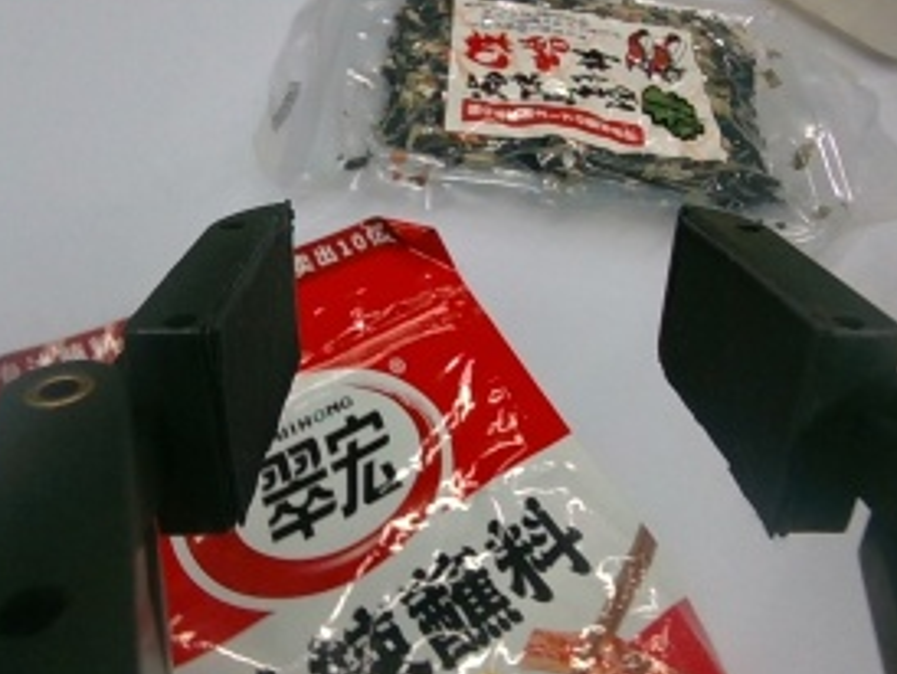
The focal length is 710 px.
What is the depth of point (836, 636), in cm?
20.7
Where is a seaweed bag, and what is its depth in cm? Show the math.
Position in the image: (479, 73)
Edges: (286, 50), (882, 133)
Size in pixels = √((882 − 286)² + (133 − 50)²) = 602 px
True size ≈ 27.2 cm
Depth = focal length × true size ÷ size in pixels = 710 × 27.2 ÷ 602 = 32.1 cm
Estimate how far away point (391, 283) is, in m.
0.249
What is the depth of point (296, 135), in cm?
28.3
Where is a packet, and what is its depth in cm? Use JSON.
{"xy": [440, 557], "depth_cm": 20.3}
